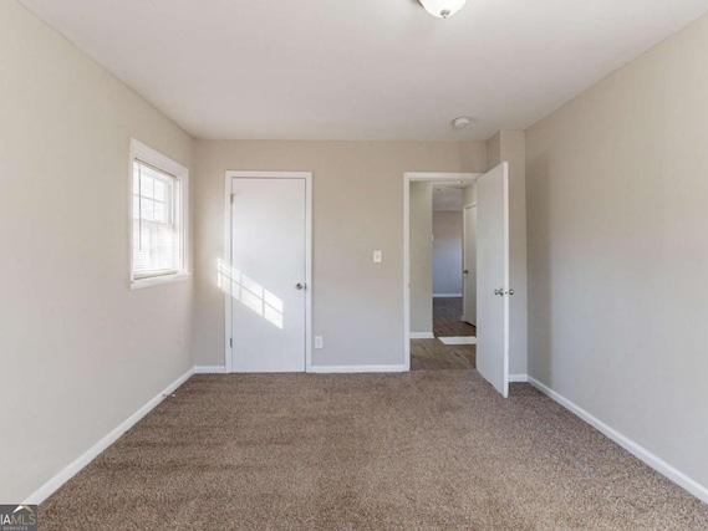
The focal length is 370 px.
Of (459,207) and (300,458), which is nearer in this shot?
(300,458)

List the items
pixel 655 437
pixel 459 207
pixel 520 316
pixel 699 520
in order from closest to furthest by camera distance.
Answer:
pixel 699 520 < pixel 655 437 < pixel 520 316 < pixel 459 207

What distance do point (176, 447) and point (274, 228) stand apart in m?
2.09

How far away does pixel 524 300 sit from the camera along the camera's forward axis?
3435mm

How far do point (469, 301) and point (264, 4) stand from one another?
5.59 meters

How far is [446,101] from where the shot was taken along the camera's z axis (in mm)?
2752

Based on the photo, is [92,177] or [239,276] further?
[239,276]

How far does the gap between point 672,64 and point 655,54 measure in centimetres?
15

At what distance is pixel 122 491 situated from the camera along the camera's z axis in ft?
6.11

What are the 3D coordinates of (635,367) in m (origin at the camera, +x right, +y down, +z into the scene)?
(1.70, 0.62, 2.21)

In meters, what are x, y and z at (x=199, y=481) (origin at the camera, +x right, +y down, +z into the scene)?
(-0.82, 1.15, 1.94)

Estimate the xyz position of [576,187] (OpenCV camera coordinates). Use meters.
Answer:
(1.66, -0.58, 2.72)

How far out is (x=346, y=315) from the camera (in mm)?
3733

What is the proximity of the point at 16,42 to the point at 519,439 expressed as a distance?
345 cm

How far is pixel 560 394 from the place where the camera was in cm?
295

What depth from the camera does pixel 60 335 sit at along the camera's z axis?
6.30 feet

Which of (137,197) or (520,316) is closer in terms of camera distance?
(137,197)

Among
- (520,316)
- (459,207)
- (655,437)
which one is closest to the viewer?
(655,437)

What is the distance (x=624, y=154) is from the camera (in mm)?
2263

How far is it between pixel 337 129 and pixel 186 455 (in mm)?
2802

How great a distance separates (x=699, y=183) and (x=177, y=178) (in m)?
3.72

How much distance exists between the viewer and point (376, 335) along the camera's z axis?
374 centimetres

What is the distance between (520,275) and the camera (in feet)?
11.3
